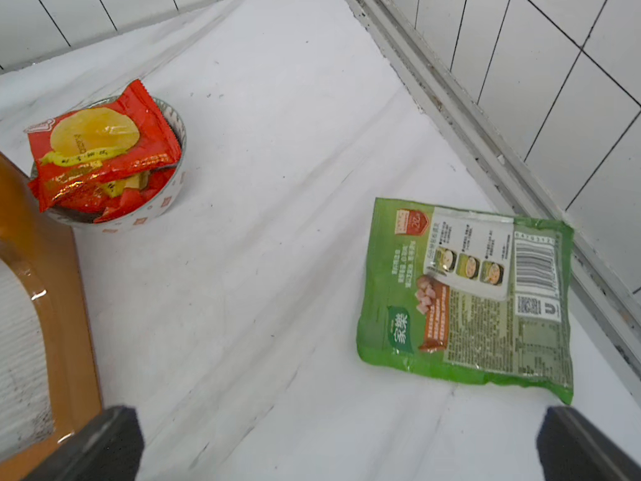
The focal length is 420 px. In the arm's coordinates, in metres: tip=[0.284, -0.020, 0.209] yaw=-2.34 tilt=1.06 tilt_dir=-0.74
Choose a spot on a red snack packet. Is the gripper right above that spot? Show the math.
Red snack packet: at (96, 145)
Going straight down, the gripper lands at: (355, 472)
Offset right in the picture ≈ -0.193 m
Offset up in the picture ≈ 0.191 m
Picture right, in the arm's axes = (cos(yaw), sin(yaw)) = (cos(-2.34), sin(-2.34)) = (-0.696, -0.718)
Picture up, in the arm's axes = (-sin(yaw), cos(yaw)) = (0.718, -0.696)
Move = offset right × picture right + offset up × picture up = -0.193 × (-0.696, -0.718) + 0.191 × (0.718, -0.696) = (0.271, 0.006) m
Target = tip + move = (0.284, -0.020) + (0.271, 0.006) = (0.555, -0.014) m
Length of the move = √(0.271² + 0.006²) = 0.271 m
Lined up (within 0.02 m)? 0.271 ≥ 0.02, so no
